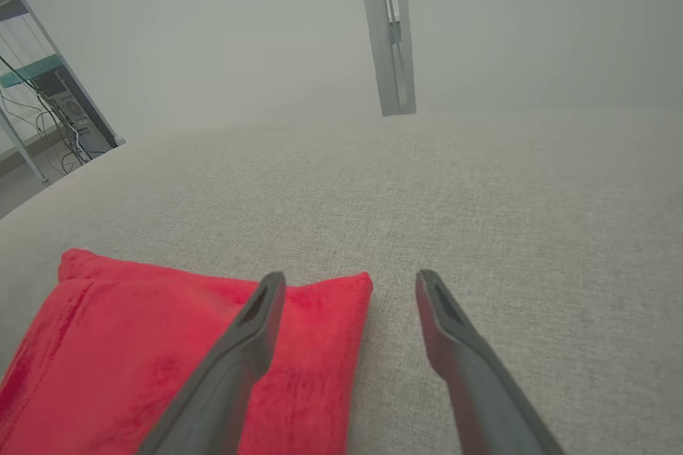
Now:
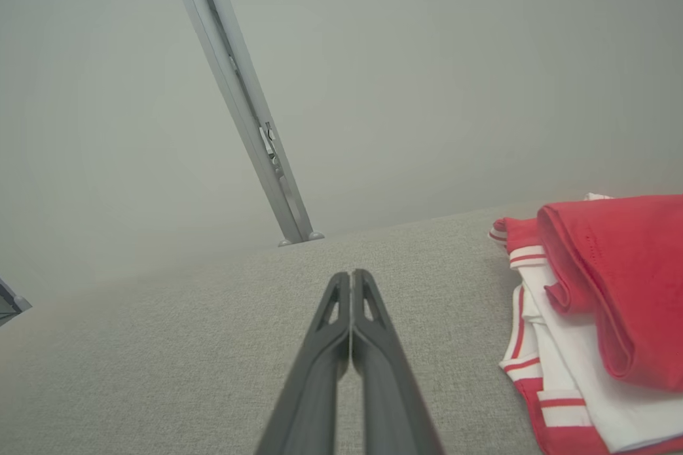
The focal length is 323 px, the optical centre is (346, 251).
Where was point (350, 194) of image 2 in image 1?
[474, 75]
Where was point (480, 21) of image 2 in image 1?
out of view
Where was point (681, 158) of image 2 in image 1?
out of view
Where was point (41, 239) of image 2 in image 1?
[140, 81]
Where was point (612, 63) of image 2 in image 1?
out of view
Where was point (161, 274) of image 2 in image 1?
[255, 127]
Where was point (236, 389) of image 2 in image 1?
[343, 248]
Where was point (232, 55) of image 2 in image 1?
out of view
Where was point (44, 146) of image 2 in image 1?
out of view
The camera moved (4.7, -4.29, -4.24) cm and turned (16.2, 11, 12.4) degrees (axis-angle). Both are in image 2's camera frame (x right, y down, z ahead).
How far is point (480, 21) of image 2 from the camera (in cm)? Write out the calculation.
Same point in image 1: out of view, so can't triangulate
Depth ≈ 52.5 cm
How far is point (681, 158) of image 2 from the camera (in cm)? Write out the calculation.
Same point in image 1: out of view, so can't triangulate
Depth ≈ 57.6 cm
